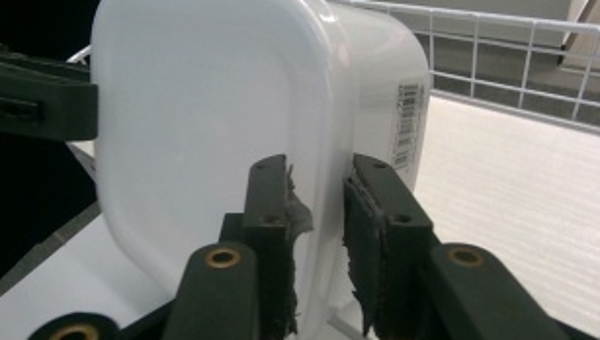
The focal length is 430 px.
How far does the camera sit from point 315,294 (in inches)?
4.68

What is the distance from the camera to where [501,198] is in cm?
19.5

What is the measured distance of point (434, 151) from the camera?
0.225 meters

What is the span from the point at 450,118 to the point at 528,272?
0.099 meters

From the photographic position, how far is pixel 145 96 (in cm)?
17.0

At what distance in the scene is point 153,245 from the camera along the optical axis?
7.56 inches

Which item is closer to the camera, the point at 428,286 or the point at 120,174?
the point at 428,286

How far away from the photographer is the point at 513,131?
22.3 cm

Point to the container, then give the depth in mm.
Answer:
[202,96], 151 mm

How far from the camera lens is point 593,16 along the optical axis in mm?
1664

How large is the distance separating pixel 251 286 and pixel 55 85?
141mm

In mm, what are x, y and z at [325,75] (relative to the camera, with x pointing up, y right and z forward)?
(22, 6, 97)

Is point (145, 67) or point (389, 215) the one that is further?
point (145, 67)

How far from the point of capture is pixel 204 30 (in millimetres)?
137

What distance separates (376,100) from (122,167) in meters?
0.123

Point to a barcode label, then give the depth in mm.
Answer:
[409, 127], 155 mm

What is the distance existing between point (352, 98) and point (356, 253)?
0.036 meters

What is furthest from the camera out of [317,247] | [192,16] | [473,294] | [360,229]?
[192,16]

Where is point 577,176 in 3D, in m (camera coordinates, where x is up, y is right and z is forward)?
(-0.003, 0.125, 0.196)
